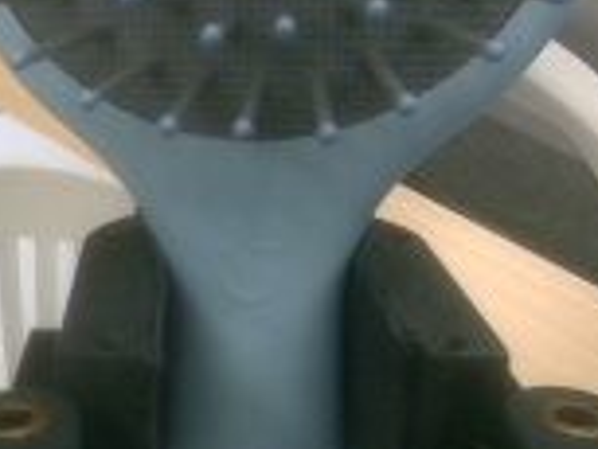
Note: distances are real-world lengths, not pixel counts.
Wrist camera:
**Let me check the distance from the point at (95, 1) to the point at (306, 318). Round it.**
4 cm

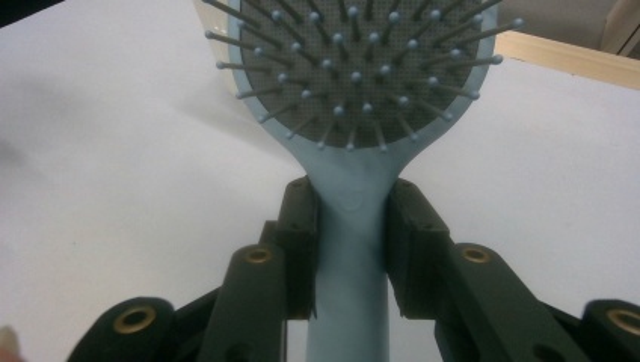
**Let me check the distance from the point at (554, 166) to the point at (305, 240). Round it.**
24 cm

